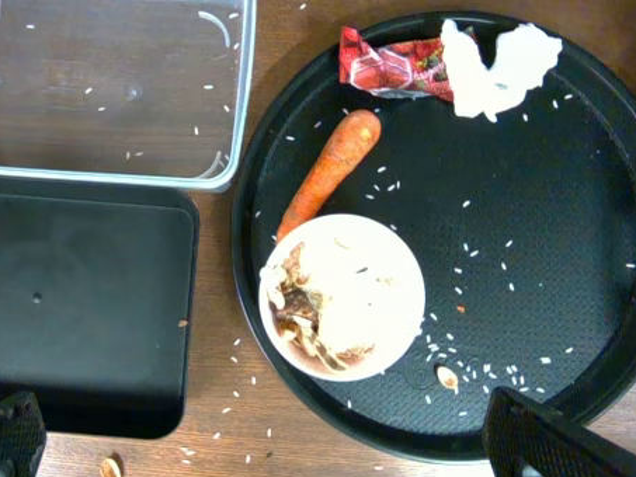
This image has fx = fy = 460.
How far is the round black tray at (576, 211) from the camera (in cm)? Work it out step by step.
Actual size ≈ 28.0 cm
Edge pixels: (455, 117), (466, 459)
Size in pixels = √((466 - 455)² + (459 - 117)²) = 342 px
Distance = focal length · actual size / size in pixels = 460 · 28.0 / 342 = 37.7 cm
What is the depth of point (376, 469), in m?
0.376
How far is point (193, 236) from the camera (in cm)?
37.9
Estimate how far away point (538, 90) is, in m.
0.380
